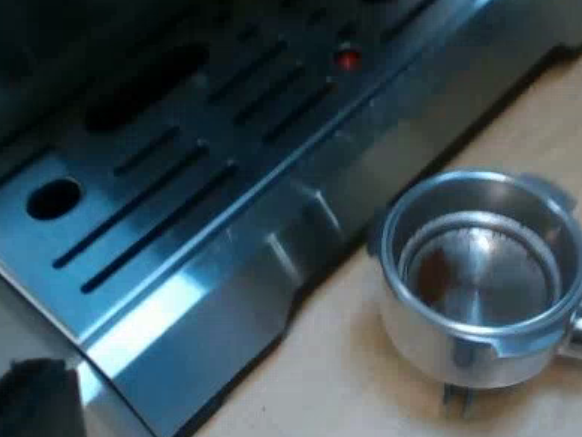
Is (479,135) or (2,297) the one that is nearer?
(2,297)

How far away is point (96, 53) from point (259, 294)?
0.415 feet

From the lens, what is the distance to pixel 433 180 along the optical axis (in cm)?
27.5

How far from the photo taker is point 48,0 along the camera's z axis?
13.49 inches

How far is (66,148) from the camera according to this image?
0.326 m

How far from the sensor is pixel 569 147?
359 mm

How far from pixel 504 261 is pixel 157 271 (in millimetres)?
108

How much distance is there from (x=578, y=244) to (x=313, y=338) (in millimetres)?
108

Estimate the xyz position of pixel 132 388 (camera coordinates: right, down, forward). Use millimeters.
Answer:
(-48, 51, 275)

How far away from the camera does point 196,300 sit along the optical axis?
11.09 inches

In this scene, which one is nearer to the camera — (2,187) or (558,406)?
(558,406)

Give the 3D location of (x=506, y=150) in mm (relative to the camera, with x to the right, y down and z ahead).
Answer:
(87, -28, 364)

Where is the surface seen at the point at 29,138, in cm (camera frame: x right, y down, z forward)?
(-9.5, -2.9, 33.3)

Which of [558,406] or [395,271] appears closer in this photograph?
[395,271]

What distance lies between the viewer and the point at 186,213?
0.982 ft

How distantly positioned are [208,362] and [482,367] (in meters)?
0.089

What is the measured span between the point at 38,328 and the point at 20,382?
18.0 centimetres

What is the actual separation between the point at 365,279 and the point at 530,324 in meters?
0.101

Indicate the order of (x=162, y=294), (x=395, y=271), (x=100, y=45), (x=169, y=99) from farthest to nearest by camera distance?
(x=100, y=45) → (x=169, y=99) → (x=162, y=294) → (x=395, y=271)

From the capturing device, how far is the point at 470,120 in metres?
0.342

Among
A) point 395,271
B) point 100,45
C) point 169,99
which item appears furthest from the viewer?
point 100,45

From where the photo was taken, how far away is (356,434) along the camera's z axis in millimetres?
301

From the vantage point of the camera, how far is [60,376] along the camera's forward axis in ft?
0.361
